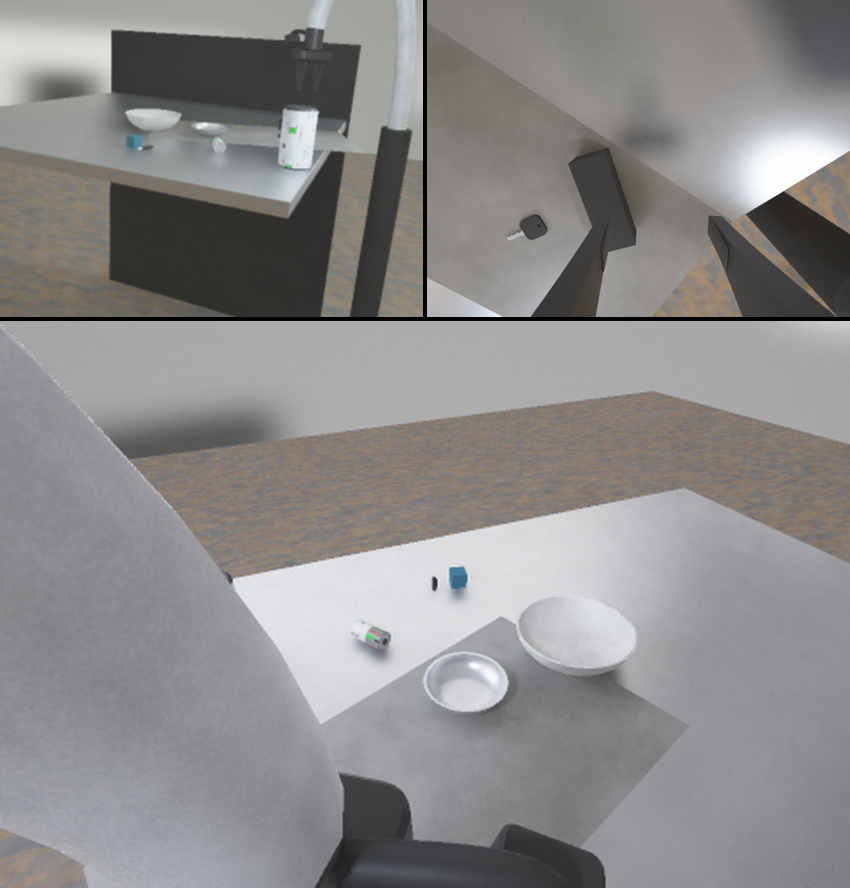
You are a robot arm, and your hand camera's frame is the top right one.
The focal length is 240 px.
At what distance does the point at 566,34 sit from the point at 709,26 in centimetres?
13.4

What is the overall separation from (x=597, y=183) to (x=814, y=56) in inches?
9.51

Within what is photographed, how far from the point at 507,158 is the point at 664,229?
0.19m

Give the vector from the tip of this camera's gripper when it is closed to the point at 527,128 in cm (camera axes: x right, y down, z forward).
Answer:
(-12.9, -7.1, 10.5)

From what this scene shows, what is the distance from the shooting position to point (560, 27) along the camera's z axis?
0.23 metres

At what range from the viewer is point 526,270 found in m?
0.29

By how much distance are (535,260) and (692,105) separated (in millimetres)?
255

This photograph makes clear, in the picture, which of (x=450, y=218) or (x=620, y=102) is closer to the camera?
(x=620, y=102)

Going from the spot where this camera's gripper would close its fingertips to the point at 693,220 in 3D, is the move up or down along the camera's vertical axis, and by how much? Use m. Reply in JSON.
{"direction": "down", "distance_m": 0.031}

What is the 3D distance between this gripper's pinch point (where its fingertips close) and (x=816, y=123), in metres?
0.21

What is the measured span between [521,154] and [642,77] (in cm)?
15.2

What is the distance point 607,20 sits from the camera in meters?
0.23

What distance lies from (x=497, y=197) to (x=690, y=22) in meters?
0.27

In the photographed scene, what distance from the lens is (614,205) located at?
23.8 cm

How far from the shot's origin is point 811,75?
0.764ft

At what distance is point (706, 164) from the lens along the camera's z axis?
256 millimetres

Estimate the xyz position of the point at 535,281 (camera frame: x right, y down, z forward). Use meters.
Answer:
(-0.127, 0.151, 0.295)

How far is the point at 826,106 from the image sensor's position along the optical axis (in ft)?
0.79

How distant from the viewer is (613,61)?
233mm

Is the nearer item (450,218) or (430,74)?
(430,74)

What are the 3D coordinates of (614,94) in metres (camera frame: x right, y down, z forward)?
(-0.024, -0.064, 0.241)

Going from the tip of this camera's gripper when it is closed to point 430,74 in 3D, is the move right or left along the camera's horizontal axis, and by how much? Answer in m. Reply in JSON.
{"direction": "left", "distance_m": 0.221}

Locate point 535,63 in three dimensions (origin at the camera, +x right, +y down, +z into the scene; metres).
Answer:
(-0.101, -0.093, 0.235)

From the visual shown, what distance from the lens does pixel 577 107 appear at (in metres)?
0.24
